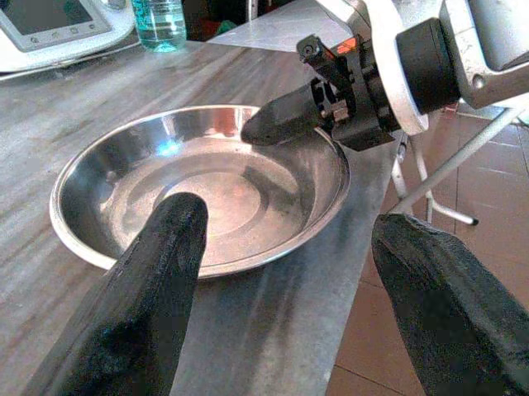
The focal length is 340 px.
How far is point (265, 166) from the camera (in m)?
0.241
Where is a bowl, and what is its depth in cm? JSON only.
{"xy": [149, 177], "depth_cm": 23.3}
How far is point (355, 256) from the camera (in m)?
0.182
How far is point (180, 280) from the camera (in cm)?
7.8
